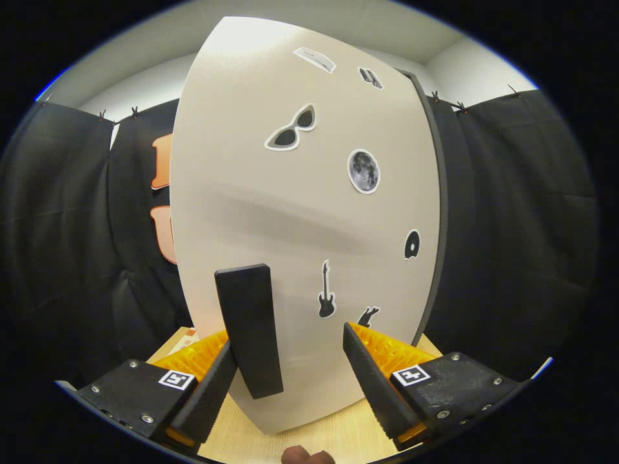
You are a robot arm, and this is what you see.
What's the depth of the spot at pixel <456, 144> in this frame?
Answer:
0.713 m
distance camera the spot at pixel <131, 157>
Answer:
0.644 m
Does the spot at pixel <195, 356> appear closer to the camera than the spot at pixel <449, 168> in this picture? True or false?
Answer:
True
